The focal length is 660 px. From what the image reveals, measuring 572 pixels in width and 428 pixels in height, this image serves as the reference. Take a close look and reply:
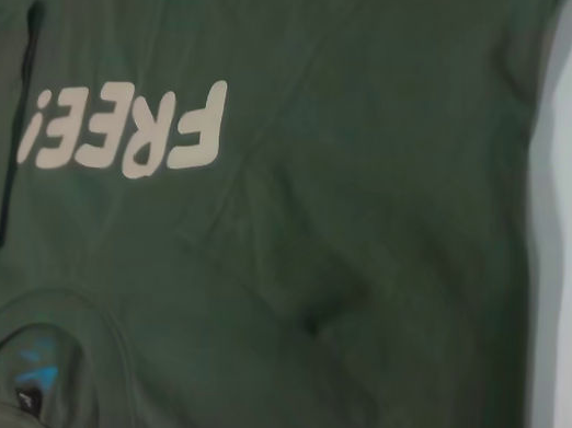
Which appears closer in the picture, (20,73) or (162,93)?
(162,93)

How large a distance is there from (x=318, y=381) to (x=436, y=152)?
101 millimetres

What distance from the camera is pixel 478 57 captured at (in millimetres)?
263

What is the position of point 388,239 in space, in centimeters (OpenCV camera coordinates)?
(4.0, 1.0, 26.0)

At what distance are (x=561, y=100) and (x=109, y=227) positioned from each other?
0.766ft

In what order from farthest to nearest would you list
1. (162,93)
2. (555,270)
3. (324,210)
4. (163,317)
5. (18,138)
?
(18,138) > (162,93) > (163,317) > (324,210) > (555,270)

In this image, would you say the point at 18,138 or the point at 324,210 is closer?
the point at 324,210

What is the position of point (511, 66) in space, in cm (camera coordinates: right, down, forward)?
(8.5, -5.6, 25.5)

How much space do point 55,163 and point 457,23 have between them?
256mm

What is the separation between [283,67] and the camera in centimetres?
32.4

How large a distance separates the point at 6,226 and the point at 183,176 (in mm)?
149

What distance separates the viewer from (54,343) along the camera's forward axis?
1.171 ft

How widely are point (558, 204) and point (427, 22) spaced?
0.097 m

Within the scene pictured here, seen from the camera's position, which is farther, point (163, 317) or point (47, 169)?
point (47, 169)

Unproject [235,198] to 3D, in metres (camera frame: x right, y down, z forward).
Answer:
(-0.024, -0.007, 0.313)

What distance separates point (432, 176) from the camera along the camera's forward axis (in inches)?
10.12

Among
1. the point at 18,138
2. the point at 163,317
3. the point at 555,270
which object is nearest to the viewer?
the point at 555,270

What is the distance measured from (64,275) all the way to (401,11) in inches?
8.92

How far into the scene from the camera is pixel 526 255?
23.4cm

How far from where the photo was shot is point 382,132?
276 millimetres

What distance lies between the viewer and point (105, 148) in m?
0.386

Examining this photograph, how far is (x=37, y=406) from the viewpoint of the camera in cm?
35.0

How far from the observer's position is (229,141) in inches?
12.92
